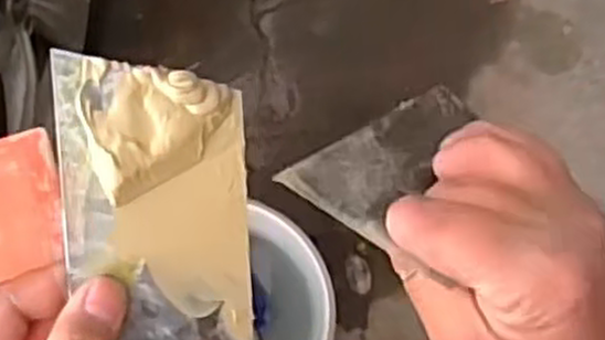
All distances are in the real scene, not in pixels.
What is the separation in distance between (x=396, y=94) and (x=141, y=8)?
509 mm

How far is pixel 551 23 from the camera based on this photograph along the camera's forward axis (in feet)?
5.169

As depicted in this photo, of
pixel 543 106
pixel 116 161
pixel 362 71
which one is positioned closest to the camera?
pixel 116 161

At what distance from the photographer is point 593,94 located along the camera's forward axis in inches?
61.63

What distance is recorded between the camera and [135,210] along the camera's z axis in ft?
1.140

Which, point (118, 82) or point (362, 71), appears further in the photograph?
point (362, 71)

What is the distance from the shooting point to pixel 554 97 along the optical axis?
1.561 meters

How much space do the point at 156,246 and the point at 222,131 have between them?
54 millimetres

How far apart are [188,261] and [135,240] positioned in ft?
0.079

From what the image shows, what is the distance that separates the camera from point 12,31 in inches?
46.91

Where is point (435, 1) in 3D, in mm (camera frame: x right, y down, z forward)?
(247, -313, 1642)

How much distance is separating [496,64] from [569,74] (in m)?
0.126

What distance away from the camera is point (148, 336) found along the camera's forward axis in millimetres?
354

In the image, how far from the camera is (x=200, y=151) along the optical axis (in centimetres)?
35.3

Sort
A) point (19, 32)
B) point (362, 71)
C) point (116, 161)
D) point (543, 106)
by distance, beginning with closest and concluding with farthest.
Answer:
point (116, 161) → point (19, 32) → point (543, 106) → point (362, 71)

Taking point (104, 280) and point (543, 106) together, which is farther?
point (543, 106)

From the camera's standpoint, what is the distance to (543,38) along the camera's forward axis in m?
1.576

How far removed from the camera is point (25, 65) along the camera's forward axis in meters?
1.232

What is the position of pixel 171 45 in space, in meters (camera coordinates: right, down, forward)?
(-0.247, -0.234, 1.636)

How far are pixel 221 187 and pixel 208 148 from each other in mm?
17

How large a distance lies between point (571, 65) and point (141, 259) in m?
1.353

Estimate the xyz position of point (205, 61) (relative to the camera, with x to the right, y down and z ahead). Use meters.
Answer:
(-0.189, -0.212, 1.694)

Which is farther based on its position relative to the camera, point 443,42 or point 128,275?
point 443,42
